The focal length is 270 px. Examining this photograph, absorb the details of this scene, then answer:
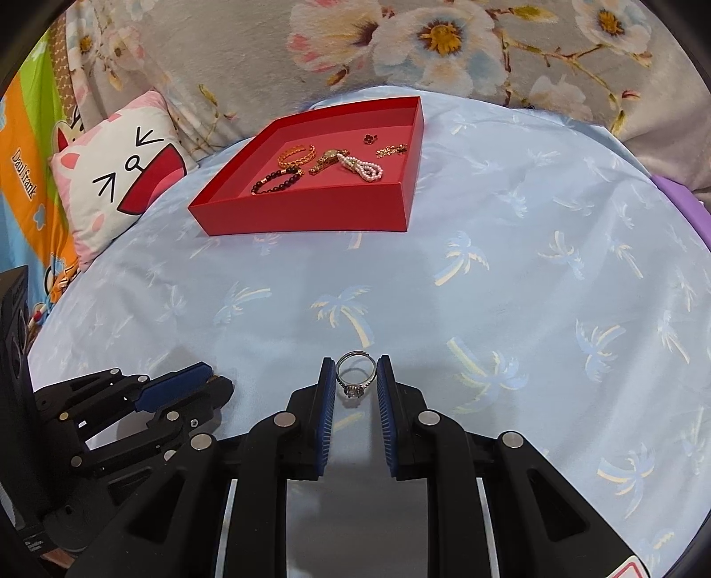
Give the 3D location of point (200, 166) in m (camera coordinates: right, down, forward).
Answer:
(-0.380, -0.320, 0.533)

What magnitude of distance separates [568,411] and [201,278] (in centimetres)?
31.0

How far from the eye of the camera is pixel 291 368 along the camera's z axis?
0.159m

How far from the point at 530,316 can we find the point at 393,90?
1.392 feet

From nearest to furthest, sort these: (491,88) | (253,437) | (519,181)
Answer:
(253,437)
(519,181)
(491,88)

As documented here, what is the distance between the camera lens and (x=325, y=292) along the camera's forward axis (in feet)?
0.641

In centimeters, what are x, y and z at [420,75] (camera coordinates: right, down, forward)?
(10.5, -37.3, 33.9)

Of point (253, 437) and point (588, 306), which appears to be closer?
point (253, 437)

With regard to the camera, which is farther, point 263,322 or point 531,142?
point 531,142

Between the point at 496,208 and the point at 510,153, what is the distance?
0.123 meters

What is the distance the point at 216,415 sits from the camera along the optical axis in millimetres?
145

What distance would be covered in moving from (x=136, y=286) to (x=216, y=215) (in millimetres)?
148

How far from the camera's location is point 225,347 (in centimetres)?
17.9

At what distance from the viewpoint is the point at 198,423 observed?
0.117m

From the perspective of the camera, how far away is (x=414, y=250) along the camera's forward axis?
0.677 ft

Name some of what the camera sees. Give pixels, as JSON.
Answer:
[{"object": "silver stone-set ring", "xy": [355, 376]}]

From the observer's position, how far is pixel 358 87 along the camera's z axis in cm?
38.6

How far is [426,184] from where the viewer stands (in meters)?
0.263
